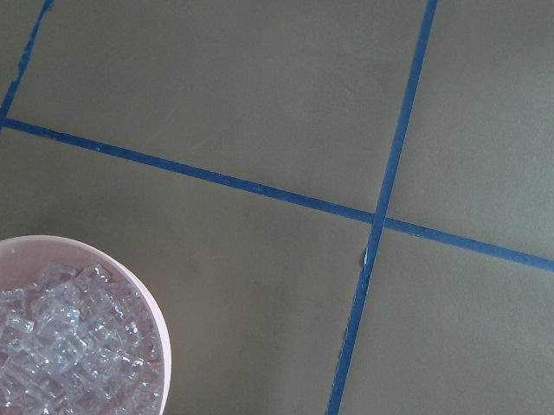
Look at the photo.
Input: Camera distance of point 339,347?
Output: 37 cm.
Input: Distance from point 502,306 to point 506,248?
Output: 5 cm.
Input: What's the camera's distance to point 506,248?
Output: 38 cm.
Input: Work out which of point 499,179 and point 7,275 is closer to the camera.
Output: Point 7,275.
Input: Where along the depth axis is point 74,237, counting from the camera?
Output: 39 cm.
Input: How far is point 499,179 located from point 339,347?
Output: 22 cm.
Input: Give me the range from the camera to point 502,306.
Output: 37 cm.
